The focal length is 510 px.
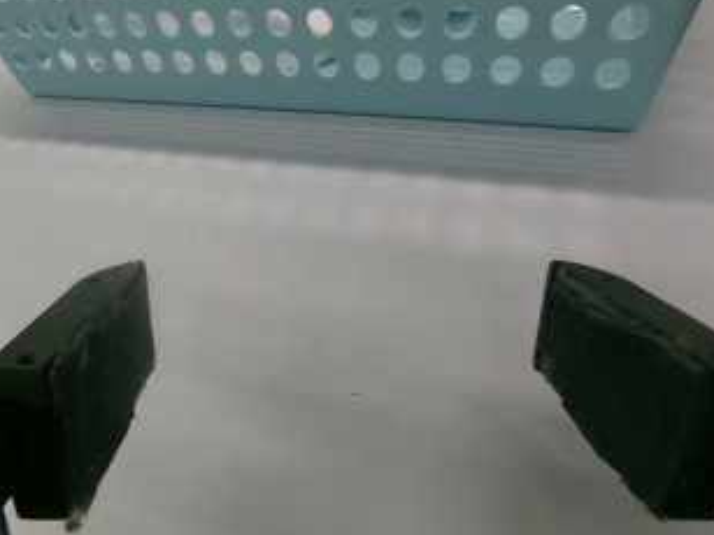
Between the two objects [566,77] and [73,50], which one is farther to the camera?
[73,50]

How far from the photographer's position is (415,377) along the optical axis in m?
0.125

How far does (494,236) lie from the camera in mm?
151

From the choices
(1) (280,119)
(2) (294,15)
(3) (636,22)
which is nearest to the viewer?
(3) (636,22)

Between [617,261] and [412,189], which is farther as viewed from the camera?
[412,189]

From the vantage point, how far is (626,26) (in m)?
0.145

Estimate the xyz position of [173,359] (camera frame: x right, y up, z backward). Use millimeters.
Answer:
(-50, -25, -133)

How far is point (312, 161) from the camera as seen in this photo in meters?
0.180

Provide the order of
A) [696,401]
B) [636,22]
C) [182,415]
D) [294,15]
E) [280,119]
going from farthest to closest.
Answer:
[280,119] > [294,15] > [636,22] > [182,415] > [696,401]

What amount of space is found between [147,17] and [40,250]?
9.4 centimetres

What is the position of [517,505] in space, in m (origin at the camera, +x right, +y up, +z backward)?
(0.032, -0.048, -0.106)

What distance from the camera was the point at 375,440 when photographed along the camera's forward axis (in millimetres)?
116

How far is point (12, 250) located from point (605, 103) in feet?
0.668

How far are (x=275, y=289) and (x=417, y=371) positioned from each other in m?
0.047

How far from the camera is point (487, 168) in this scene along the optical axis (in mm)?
169

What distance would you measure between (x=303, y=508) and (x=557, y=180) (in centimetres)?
12.0

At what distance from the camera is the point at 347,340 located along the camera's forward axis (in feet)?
0.435

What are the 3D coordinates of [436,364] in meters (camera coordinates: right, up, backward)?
(0.019, -0.024, -0.127)

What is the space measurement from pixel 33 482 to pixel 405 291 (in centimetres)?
9.9

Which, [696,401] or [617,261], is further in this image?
[617,261]

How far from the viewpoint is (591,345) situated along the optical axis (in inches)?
3.29

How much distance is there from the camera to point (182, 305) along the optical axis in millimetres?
144

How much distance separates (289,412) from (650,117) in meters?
0.152
